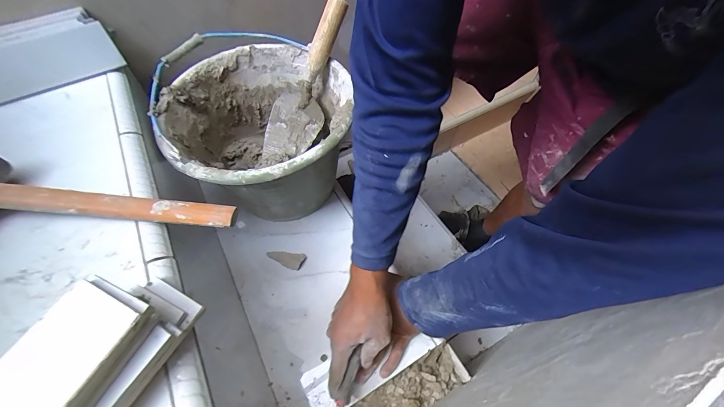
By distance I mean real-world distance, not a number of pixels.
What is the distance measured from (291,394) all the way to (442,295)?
0.914 feet

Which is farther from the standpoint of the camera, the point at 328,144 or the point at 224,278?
the point at 224,278

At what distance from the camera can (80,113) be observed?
1.587ft

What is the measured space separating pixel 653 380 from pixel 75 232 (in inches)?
18.69

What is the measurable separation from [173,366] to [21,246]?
217 millimetres

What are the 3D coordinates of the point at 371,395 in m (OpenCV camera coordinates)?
(0.014, 0.278, 0.442)

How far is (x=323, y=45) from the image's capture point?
48.8 cm

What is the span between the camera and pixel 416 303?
37.5 centimetres

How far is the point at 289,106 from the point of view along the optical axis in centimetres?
55.0

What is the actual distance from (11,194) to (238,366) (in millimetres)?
337

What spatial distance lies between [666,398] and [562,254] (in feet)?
0.282

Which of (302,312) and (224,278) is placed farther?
(224,278)

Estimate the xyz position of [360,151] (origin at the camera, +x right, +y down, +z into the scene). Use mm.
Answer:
(-2, -61, 358)

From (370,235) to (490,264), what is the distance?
0.466 ft

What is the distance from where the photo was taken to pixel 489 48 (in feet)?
1.588

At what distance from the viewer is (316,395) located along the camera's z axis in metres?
0.437

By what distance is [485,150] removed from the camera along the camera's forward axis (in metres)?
1.286

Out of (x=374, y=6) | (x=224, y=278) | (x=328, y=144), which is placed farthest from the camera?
(x=224, y=278)

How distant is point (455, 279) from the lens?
31.4 centimetres

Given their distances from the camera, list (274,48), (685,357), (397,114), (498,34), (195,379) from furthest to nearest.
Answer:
1. (274,48)
2. (498,34)
3. (397,114)
4. (195,379)
5. (685,357)

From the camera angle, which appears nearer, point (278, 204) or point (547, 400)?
point (547, 400)

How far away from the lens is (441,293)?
0.331 meters

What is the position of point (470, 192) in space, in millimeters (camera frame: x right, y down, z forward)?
(422, -44, 1188)
